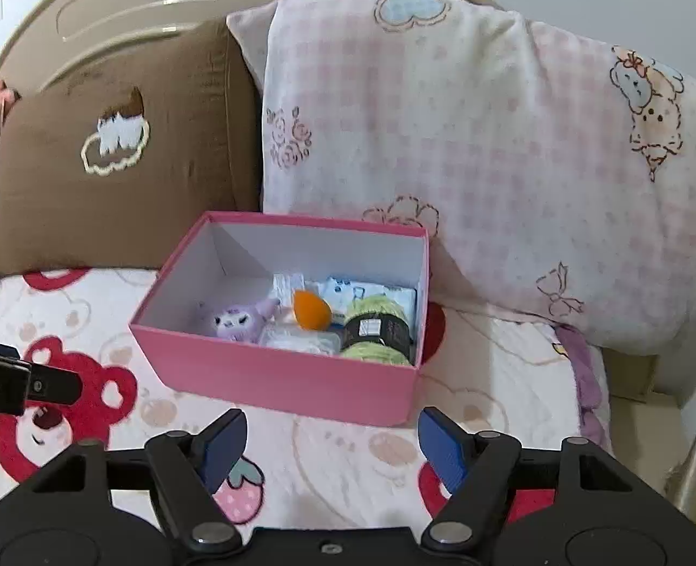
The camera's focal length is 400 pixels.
what depth is pixel (x=642, y=209) at
No need to be exact. Write numbers in words.

thirty-seven centimetres

Estimate depth: pixel (x=186, y=149). No need to be exact. Write numbers in words.

forty-seven centimetres

What's the camera depth reading for pixel (x=44, y=260)? No need to be exact. Write numbers in words.

fifty-eight centimetres

how far away is pixel (x=623, y=127) from the camera in this shot
No need to be exact. Write numbers in words.

thirty-four centimetres

